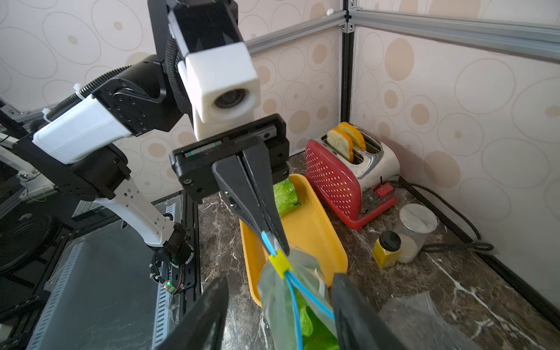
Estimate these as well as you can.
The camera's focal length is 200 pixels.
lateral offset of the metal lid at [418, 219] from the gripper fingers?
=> Right 29.6 centimetres
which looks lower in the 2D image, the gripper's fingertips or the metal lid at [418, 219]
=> The gripper's fingertips
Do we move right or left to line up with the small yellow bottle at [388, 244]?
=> Right
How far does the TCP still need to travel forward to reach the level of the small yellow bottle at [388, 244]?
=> About 27.1 centimetres
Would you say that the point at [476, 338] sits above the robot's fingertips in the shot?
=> No
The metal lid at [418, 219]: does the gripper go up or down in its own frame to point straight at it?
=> Down
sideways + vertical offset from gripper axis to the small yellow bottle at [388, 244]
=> Right 24.5 centimetres and down 24.5 centimetres
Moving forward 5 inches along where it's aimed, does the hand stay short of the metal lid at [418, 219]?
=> Yes
